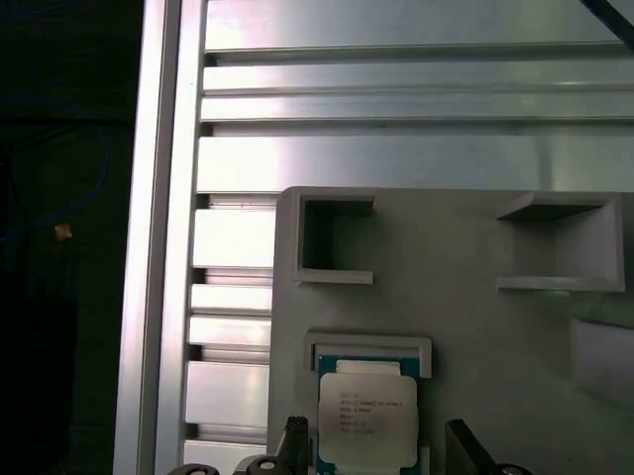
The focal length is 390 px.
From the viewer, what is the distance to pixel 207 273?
0.21m

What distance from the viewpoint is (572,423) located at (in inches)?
6.98

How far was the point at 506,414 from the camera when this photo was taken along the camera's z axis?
0.18m

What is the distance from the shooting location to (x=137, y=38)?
1137mm

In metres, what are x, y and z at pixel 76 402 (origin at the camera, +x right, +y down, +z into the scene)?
(-0.662, 0.439, 1.062)

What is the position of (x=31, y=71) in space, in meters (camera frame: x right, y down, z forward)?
(-0.860, -0.512, 1.161)

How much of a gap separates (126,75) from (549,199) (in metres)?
1.26

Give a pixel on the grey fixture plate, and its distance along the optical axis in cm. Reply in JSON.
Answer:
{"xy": [466, 328], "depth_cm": 18.4}

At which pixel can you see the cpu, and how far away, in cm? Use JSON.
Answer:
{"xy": [367, 421], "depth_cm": 16.9}

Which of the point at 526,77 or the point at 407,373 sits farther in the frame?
the point at 526,77

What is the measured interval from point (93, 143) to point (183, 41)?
3.563 feet

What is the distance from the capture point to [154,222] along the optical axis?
0.687ft

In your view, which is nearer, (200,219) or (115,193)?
(200,219)

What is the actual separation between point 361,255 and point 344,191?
3.4 centimetres

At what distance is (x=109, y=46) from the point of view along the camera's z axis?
3.753 ft

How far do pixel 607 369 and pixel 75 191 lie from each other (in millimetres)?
1272

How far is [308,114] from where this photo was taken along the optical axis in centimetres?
20.8

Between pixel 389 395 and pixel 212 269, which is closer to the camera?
pixel 389 395

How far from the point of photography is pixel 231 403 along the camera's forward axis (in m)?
0.20
